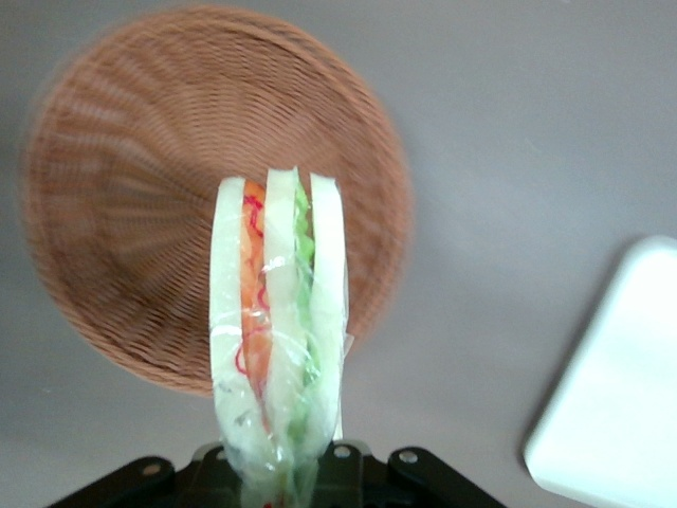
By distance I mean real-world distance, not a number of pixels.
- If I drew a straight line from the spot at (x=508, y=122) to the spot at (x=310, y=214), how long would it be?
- Roughly 0.264 meters
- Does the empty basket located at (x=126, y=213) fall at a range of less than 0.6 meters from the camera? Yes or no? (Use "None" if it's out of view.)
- Yes
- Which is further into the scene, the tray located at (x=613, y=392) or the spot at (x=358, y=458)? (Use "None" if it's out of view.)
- The tray located at (x=613, y=392)
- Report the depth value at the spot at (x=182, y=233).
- Roughly 0.352 meters
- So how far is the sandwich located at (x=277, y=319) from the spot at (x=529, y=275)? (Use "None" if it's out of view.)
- Roughly 0.308 meters
